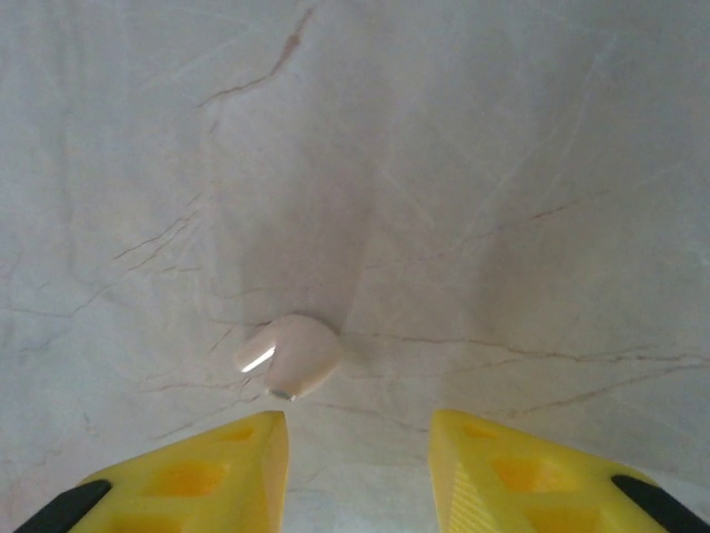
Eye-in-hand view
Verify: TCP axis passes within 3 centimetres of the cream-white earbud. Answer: yes
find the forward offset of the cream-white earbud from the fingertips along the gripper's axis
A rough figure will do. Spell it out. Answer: one centimetre
